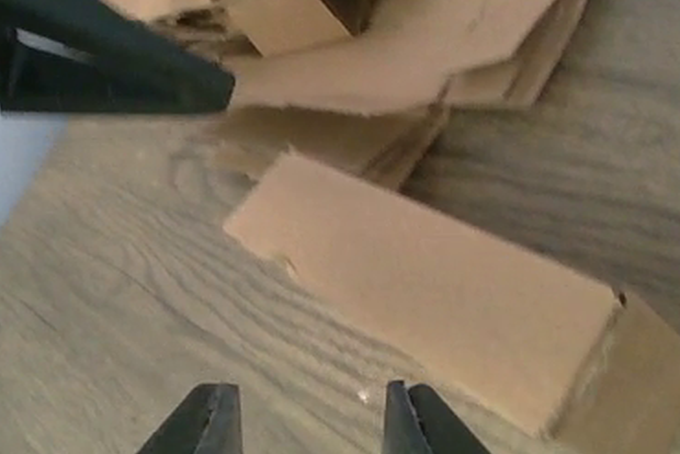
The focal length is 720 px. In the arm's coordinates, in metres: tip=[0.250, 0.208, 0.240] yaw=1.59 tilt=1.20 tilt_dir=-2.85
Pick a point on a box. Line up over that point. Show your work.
Box: pixel (451, 287)
Going straight down, the gripper lands: below the picture
Gap right in the picture ≈ -0.034 m
Gap up in the picture ≈ 0.093 m
Picture right, in the arm's axes = (cos(yaw), sin(yaw)) = (cos(1.59), sin(1.59)) = (-0.019, 1.000)
Picture up, in the arm's axes = (-sin(yaw), cos(yaw)) = (-1.000, -0.019)
Move = gap right * picture right + gap up * picture up = -0.034 * (-0.019, 1.000) + 0.093 * (-1.000, -0.019) = (-0.092, -0.036) m
Target = tip + move = (0.250, 0.208) + (-0.092, -0.036) = (0.158, 0.172) m
Distance to move = sqrt((-0.092)^2 + (-0.036)^2) = 0.099 m
Lined up before moving (within 0.02 m)? 0.099 >= 0.02, so no
